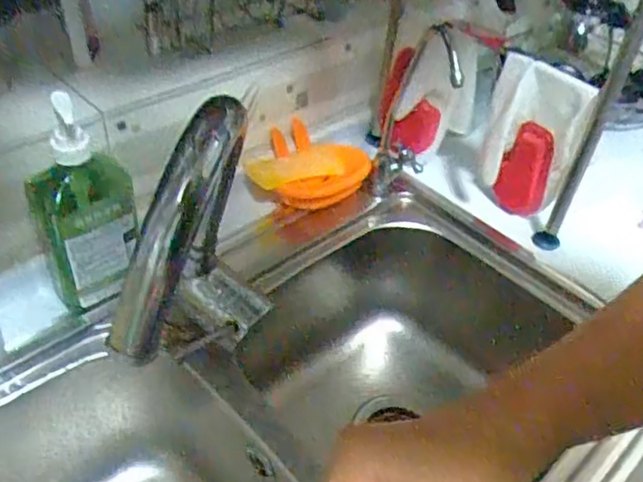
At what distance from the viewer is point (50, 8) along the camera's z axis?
0.56 meters

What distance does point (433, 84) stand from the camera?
69.2cm

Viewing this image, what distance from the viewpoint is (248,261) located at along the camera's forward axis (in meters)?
0.67

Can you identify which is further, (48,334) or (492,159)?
(492,159)

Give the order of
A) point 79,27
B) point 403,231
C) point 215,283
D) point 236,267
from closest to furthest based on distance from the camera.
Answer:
point 215,283 → point 79,27 → point 236,267 → point 403,231

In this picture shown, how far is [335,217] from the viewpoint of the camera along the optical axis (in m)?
0.70

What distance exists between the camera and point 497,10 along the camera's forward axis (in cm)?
87.9

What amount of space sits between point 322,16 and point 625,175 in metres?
0.57

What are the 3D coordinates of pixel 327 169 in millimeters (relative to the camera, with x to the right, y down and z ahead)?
(8, -87, 724)

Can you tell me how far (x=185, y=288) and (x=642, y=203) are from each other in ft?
2.90

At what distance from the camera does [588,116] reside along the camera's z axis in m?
0.59

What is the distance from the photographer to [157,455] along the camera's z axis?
2.148ft

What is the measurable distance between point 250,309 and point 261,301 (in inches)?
0.48

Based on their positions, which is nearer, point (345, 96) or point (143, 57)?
point (143, 57)

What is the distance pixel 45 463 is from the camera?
1.906ft

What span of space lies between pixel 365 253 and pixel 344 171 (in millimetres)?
108

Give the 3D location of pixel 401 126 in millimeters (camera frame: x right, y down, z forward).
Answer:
(96, -138, 722)

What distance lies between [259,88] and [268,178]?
0.10 m

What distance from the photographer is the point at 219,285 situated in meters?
0.51

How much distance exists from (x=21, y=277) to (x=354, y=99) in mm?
471

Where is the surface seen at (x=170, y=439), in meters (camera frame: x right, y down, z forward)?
(-0.165, 0.217, 0.654)

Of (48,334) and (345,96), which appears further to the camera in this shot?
(345,96)

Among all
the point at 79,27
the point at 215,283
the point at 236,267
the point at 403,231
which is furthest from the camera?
the point at 403,231
